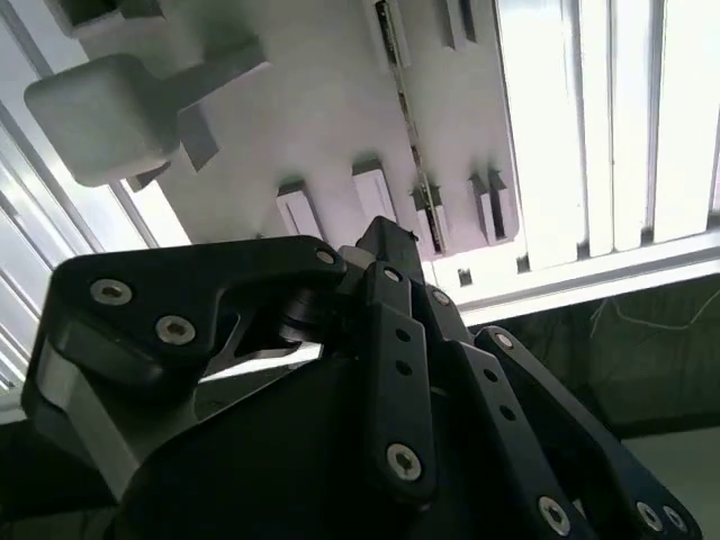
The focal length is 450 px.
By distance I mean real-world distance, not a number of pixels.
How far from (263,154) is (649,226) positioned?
0.250 meters

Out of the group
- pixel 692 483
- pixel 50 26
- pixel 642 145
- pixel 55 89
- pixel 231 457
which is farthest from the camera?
pixel 692 483

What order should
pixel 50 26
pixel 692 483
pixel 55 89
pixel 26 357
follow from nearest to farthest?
pixel 55 89 < pixel 50 26 < pixel 26 357 < pixel 692 483

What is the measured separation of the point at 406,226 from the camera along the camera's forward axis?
280 mm

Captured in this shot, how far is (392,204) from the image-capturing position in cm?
26.4

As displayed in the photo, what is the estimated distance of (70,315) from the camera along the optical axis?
6.8cm

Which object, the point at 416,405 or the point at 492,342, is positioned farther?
the point at 492,342

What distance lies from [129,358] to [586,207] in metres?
0.284

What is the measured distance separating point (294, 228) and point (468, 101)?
0.406 ft

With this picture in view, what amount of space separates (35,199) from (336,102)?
0.209 meters

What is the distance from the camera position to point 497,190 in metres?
0.245

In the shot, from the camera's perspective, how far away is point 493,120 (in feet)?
0.809

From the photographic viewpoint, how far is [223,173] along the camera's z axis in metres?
0.266

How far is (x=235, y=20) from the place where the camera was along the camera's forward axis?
0.734ft

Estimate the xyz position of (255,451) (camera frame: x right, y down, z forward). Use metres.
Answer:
(-0.015, 0.027, 0.065)

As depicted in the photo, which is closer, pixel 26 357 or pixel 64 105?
pixel 64 105

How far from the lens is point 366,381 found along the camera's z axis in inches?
3.12

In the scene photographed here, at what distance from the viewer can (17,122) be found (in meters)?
0.260

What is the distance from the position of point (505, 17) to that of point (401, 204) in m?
0.112

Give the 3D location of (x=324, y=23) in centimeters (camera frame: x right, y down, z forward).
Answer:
(-1.7, -12.3, 22.3)

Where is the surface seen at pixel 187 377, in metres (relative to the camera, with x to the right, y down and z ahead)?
(-0.028, 0.018, 0.071)

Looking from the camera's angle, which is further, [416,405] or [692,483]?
[692,483]

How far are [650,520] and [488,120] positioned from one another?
0.211 meters
